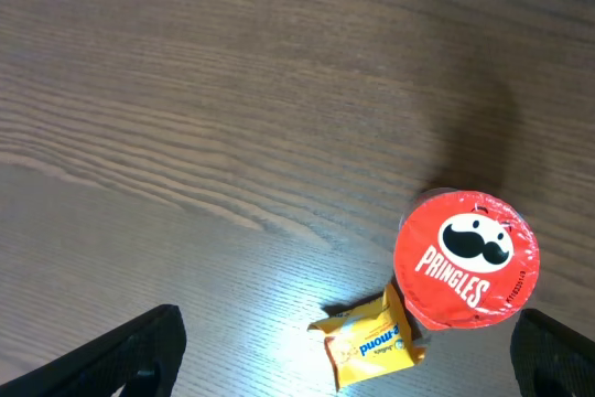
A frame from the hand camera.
What distance along the pointing axis separates the jaws from the lid? Report lengths in inches. A rough figure will do. Just the number. -> 3
how far should the hand go to the side and up or down to be in front of the yellow packet
Report lengths in inches. A rough figure will do. Just the number. Use signs: + is right and up. -> (1, -5)
In the approach direction, what's the distance between the fingertips and the yellow packet? Report lengths in inches. A rough figure will do. Just the number. -> 5
Tell me if the lid is further right than the fingers. True or false? -> true
